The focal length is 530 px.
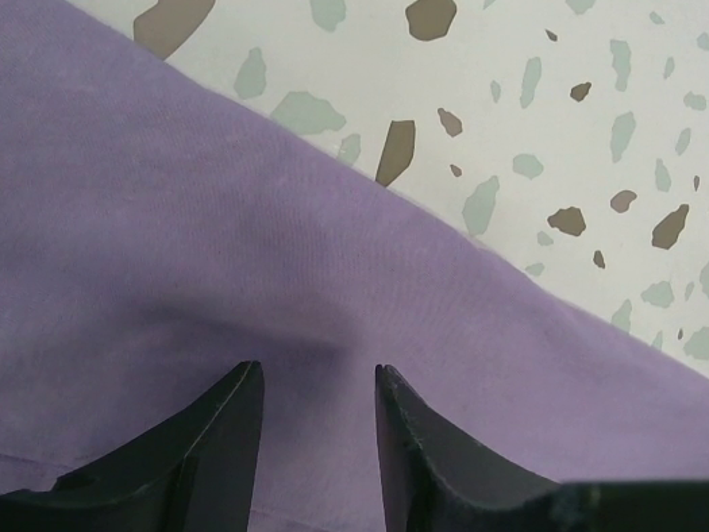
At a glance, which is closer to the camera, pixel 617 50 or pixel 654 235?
pixel 617 50

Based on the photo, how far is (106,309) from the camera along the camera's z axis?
135 mm

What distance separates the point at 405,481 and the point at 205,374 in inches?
3.35

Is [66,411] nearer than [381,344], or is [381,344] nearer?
[66,411]

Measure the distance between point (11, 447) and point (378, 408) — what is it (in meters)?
0.096

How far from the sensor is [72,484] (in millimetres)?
67

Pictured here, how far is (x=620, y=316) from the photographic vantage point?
0.727ft

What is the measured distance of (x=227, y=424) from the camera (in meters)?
0.099

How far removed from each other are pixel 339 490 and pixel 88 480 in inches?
4.66

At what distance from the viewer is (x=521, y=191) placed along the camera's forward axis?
0.629ft

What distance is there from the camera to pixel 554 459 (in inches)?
8.39

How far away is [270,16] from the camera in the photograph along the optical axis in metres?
0.149

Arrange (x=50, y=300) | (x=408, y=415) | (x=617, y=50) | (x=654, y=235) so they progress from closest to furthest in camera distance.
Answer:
(x=408, y=415)
(x=50, y=300)
(x=617, y=50)
(x=654, y=235)

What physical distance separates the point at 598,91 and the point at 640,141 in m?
0.030

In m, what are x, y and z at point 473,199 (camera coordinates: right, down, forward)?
(0.041, -0.023, 0.184)

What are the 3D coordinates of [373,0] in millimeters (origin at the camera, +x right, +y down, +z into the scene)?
(6, -79, 160)

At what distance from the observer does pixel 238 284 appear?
0.146m

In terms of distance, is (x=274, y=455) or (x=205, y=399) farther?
(x=274, y=455)

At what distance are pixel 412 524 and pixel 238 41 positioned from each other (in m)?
0.129

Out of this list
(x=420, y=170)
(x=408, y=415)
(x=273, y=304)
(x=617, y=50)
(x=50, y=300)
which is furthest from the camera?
(x=617, y=50)

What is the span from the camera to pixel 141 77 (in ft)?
0.441

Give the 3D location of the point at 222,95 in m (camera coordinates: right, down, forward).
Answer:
(-0.036, -0.046, 0.144)
